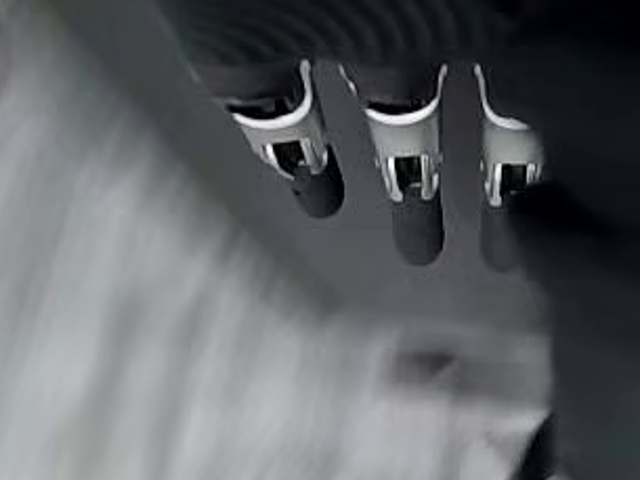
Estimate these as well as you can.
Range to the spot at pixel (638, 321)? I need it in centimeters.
7.1 cm.

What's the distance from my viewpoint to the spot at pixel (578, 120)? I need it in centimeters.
6.7 cm.

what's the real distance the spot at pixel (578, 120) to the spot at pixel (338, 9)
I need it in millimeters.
28 mm.

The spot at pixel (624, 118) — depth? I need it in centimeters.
6.4 cm.

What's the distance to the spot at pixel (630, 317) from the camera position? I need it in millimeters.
71 mm.

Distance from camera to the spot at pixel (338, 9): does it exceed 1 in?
Yes.

